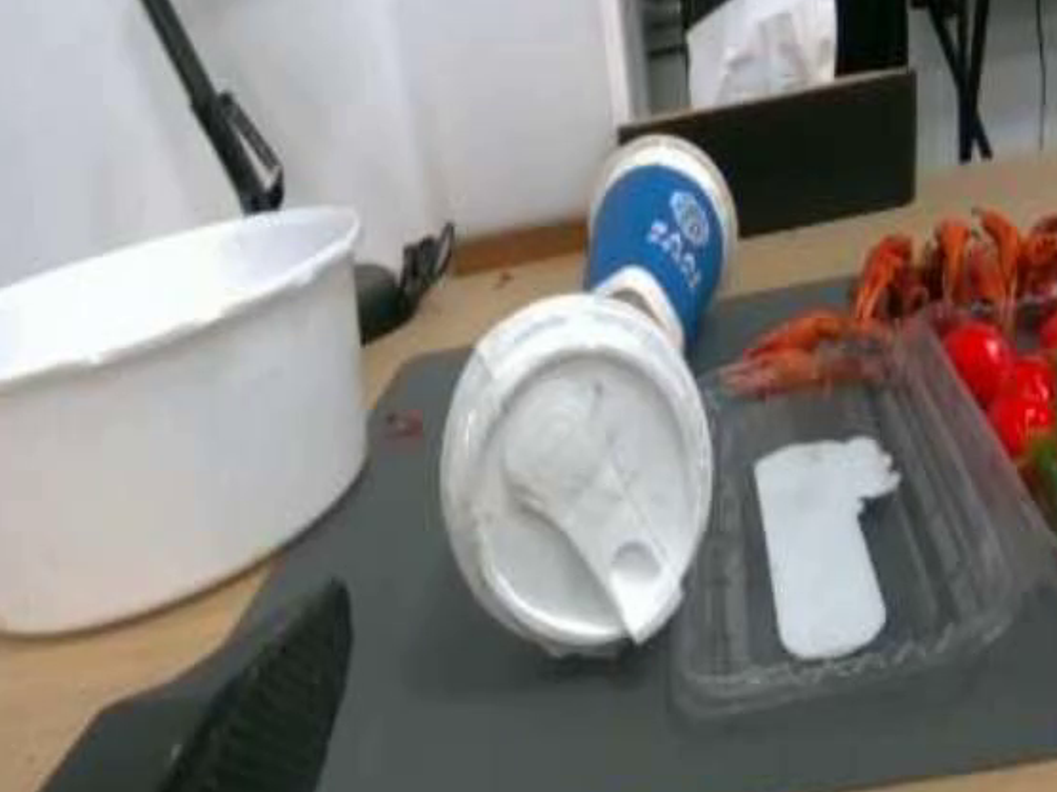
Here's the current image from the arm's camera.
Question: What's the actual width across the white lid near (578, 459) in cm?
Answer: 8.5cm

